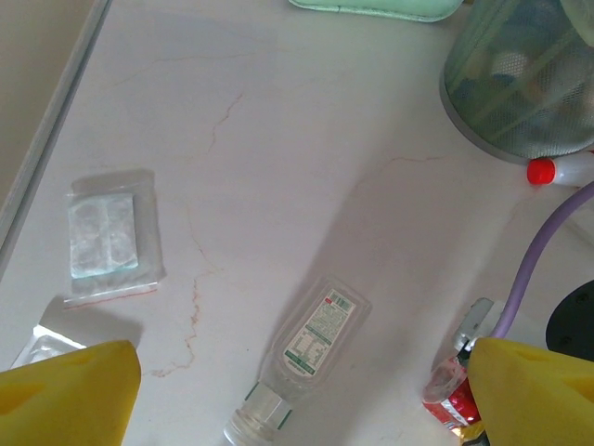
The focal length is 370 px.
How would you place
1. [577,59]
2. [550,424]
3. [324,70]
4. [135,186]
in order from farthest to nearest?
1. [324,70]
2. [135,186]
3. [577,59]
4. [550,424]

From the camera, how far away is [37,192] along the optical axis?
0.404 m

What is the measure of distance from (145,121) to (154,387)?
0.994ft

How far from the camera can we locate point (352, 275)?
0.394 meters

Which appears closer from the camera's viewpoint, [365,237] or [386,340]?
[386,340]

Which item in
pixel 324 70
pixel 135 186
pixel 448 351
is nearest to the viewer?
pixel 448 351

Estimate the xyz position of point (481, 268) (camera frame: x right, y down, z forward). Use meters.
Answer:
(0.206, 0.051, 0.407)

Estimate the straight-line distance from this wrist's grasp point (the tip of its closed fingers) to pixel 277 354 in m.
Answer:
0.230

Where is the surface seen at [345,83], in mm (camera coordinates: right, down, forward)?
(64, -187, 488)

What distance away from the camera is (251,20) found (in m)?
0.518

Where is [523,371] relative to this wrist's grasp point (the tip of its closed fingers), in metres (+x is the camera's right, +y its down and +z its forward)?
(0.044, -0.005, -0.022)

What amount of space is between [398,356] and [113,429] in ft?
1.083

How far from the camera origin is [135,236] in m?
0.387

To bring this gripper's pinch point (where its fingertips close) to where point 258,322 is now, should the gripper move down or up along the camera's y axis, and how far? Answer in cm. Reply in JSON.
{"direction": "down", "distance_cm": 6.7}

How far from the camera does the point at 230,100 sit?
1.525 feet

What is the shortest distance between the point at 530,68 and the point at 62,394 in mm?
432

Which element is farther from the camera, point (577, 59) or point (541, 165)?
point (541, 165)

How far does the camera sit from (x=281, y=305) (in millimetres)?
378

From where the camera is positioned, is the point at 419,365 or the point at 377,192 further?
the point at 377,192

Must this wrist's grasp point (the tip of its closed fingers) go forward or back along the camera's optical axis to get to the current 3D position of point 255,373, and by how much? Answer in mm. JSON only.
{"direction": "forward", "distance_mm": 259}

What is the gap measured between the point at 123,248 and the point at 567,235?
0.505 metres

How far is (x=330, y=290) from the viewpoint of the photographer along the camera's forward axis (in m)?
0.328

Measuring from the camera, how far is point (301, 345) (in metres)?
0.308

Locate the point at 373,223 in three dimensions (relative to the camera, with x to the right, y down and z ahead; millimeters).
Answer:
(87, 1, 418)

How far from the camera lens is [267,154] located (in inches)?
17.34

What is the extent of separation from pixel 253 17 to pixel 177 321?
42.7 cm

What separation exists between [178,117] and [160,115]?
0.023 meters
